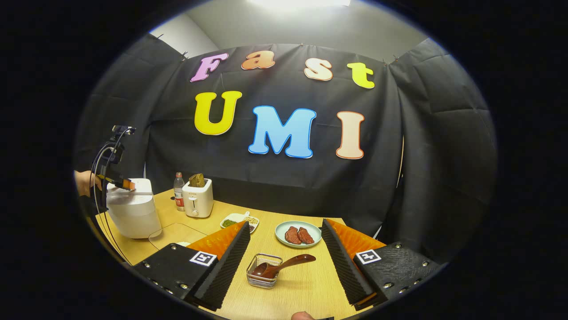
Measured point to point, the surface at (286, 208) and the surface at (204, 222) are 43.3 cm apart.
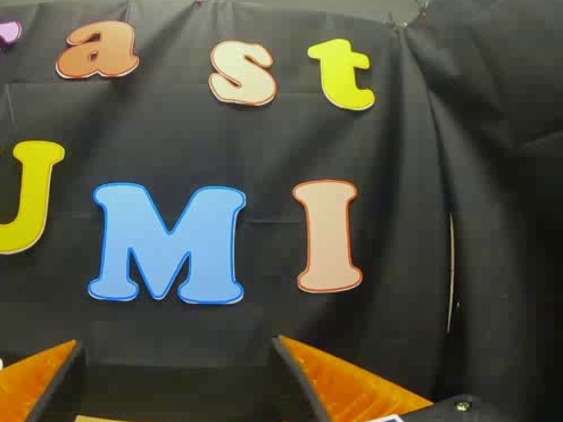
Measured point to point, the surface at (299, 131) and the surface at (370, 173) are 22.5 cm apart.
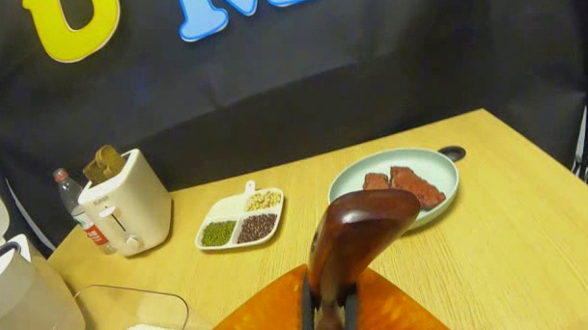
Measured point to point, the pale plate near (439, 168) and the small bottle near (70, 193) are 67.3 cm apart.
